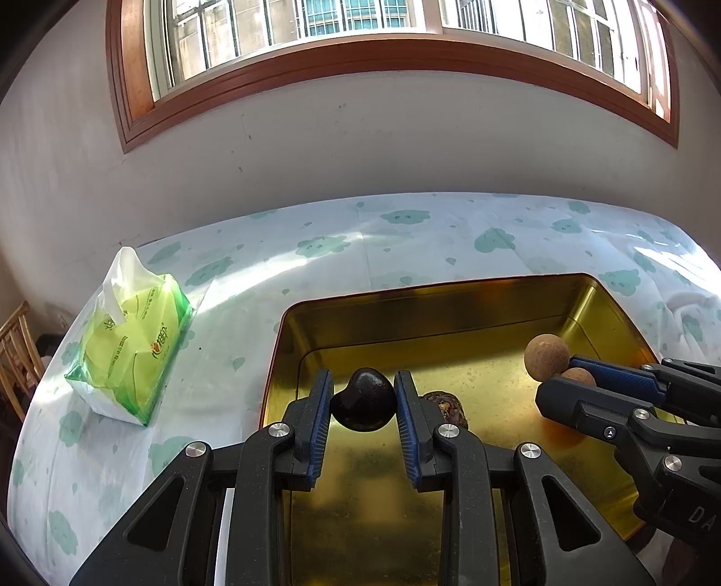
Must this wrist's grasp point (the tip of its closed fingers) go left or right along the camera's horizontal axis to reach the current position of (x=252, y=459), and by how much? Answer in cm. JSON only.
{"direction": "left", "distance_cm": 3.0}

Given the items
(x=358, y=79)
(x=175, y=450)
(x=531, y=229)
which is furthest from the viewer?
(x=358, y=79)

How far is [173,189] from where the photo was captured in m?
0.514

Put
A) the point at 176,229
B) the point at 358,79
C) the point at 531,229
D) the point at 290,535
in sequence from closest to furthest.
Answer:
the point at 290,535 → the point at 531,229 → the point at 358,79 → the point at 176,229

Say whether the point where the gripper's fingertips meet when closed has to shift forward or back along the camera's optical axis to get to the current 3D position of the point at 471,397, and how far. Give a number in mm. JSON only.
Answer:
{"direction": "forward", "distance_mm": 31}

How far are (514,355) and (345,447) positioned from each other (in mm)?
134

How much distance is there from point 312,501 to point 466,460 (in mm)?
104

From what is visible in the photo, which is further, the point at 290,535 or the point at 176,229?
the point at 176,229

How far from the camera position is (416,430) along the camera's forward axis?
8.0cm

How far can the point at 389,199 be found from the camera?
1.326 ft

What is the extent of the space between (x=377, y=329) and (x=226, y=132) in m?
0.531

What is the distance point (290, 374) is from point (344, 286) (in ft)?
0.383

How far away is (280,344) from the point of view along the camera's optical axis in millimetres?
150

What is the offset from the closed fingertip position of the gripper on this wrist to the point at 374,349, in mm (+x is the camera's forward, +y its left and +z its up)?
(69, -9, 3)

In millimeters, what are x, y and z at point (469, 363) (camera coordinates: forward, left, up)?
(181, -75, -41)

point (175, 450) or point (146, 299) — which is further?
point (146, 299)

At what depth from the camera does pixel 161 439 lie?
14.9 cm

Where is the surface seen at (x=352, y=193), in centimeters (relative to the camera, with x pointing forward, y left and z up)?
(53.2, 1.9, 22.6)

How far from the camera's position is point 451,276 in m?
0.256

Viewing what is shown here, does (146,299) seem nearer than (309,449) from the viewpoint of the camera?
No

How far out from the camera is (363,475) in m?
0.133

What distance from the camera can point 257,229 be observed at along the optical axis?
37.7cm

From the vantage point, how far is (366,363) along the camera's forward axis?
191 mm

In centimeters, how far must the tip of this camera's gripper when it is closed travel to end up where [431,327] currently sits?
8.4

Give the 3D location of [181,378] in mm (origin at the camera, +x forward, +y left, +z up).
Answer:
(191, 151, -62)

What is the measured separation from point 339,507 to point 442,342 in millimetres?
133

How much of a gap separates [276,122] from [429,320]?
487 millimetres
